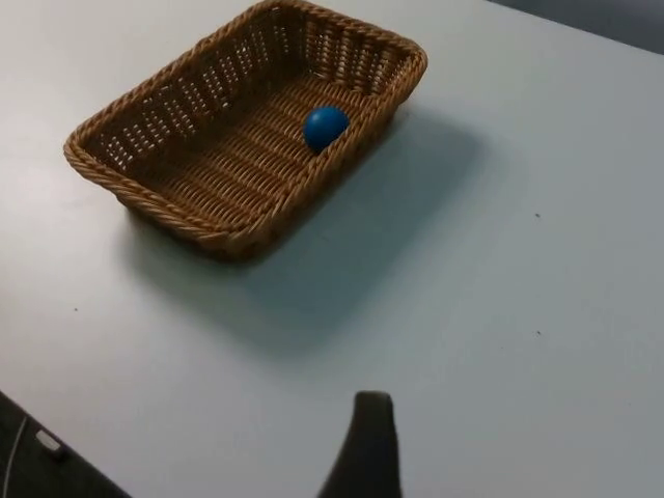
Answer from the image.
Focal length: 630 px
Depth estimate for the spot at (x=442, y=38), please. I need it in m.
Around 0.723 m.
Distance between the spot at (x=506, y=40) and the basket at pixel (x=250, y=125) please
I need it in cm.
Approximately 31.7 cm.
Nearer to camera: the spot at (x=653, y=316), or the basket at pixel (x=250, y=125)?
The spot at (x=653, y=316) is in front.
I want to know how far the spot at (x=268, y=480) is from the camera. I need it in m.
0.399 m.
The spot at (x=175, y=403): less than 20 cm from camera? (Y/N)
N
